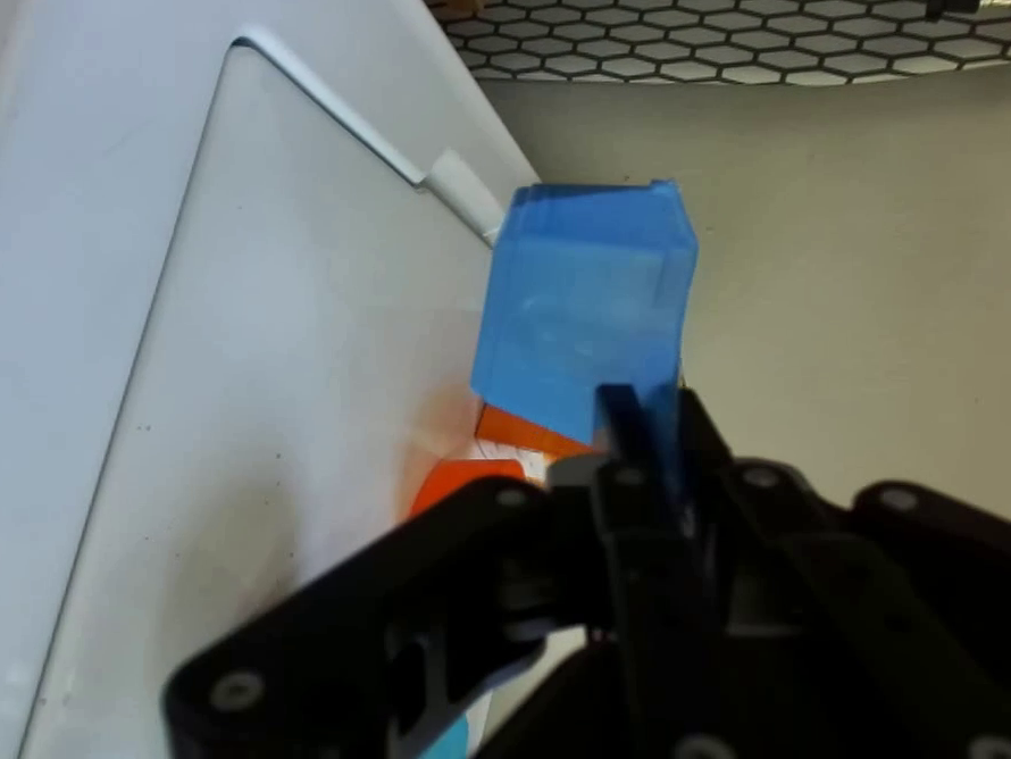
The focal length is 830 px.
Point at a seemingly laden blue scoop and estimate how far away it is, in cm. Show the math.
Location: (592, 268)
Opposite edges: (567, 435), (602, 186)
Apparent span = sqrt((602 - 567)^2 + (435 - 186)^2) = 251 px
Actual span ≈ 5.4 cm
Distance = focal length * actual span / apparent span = 830 * 5.4 / 251 = 17.9 cm
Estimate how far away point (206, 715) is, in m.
0.080
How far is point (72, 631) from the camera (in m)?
0.291
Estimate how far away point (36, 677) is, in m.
0.281
